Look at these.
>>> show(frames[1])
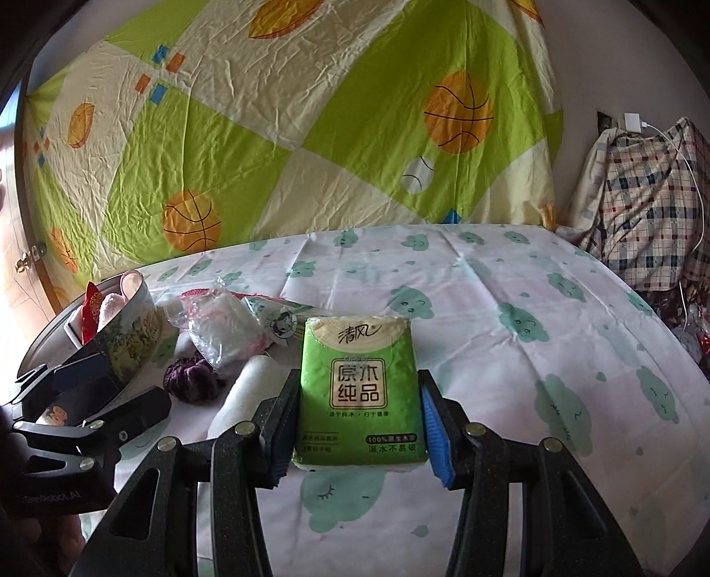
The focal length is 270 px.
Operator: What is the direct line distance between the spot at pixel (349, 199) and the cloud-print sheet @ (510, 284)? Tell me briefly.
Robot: Best guess: 326 mm.
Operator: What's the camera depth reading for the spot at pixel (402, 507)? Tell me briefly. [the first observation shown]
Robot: Looks like 115 mm.
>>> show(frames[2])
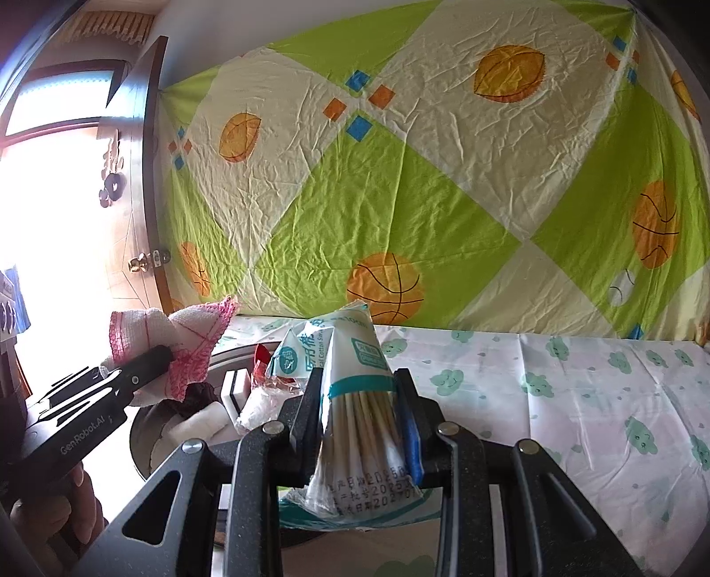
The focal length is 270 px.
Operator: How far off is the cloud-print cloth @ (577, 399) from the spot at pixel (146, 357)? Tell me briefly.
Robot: The distance is about 432 mm.
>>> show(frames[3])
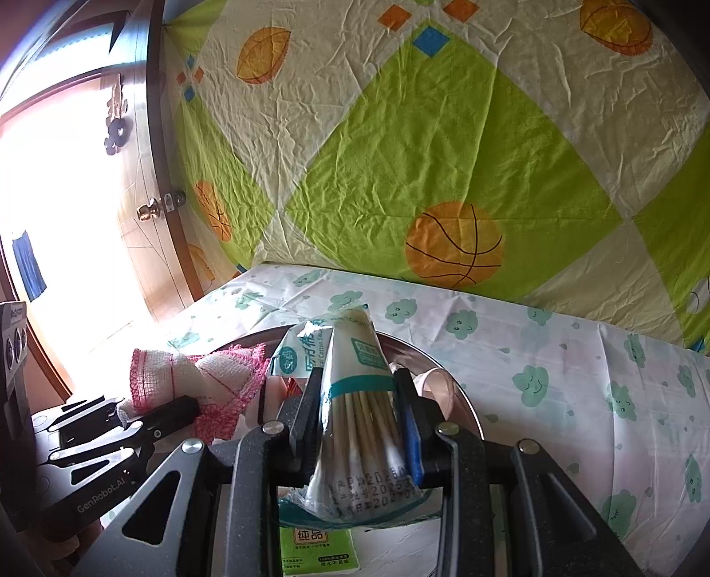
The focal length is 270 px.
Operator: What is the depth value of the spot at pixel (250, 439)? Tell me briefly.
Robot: Somewhere near 71 mm.
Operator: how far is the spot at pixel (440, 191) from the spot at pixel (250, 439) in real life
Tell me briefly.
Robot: That's roughly 346 mm.
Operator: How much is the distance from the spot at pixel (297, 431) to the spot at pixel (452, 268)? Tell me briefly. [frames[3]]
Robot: Close to 362 mm.
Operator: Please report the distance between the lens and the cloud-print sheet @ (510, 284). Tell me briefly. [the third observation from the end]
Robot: It's roughly 287 mm from the lens.
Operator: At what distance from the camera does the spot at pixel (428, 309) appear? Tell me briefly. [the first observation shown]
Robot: I'd say 266 mm.
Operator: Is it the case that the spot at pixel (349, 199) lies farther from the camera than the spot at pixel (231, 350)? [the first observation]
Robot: Yes.
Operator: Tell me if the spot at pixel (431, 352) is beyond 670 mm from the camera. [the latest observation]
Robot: No.
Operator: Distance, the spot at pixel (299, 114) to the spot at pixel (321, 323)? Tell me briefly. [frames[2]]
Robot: Estimated: 496 mm.
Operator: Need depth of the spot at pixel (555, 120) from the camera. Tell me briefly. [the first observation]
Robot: Around 329 mm.
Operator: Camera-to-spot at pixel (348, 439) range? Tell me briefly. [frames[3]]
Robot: 81 mm from the camera.
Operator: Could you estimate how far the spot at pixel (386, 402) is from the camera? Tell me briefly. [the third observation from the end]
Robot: I'd estimate 101 mm.
